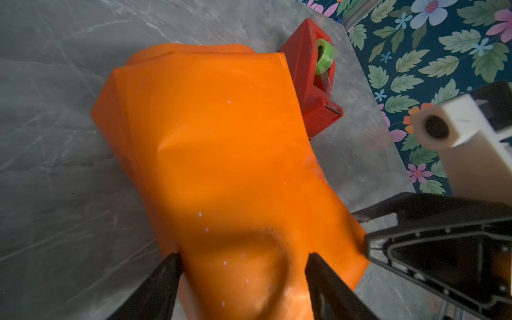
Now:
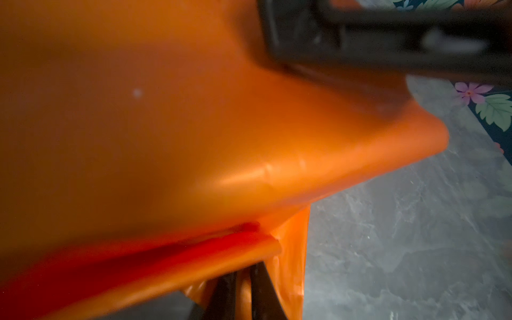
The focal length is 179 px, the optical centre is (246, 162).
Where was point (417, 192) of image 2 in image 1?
[367, 275]
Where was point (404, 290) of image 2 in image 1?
out of view
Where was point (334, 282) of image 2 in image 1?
out of view
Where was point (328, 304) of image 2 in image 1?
out of view
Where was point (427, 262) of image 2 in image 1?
out of view
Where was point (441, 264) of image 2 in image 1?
out of view
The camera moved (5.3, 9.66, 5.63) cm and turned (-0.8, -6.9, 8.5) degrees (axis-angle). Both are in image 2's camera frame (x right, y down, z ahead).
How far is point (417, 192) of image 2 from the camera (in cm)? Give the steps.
Match in image 1: (367, 275)
Lens distortion: small, but non-square pixels can throw off triangulation
Depth: about 19.5 cm
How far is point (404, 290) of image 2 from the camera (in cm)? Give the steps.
Match in image 1: out of view, so can't triangulate
Depth: about 14.3 cm
